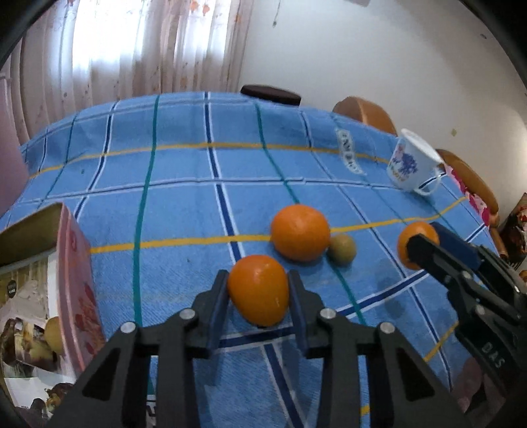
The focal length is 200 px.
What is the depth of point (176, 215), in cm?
16.8
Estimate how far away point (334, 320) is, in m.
0.071
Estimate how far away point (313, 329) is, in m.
0.072
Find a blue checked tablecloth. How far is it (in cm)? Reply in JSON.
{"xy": [184, 204], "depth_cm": 17.8}
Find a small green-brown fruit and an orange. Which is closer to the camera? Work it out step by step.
Small green-brown fruit: at (343, 249), depth: about 15.6 cm
Orange: at (259, 291), depth: about 9.8 cm
Comparison: 9.8 < 15.6
Closer to the camera: orange
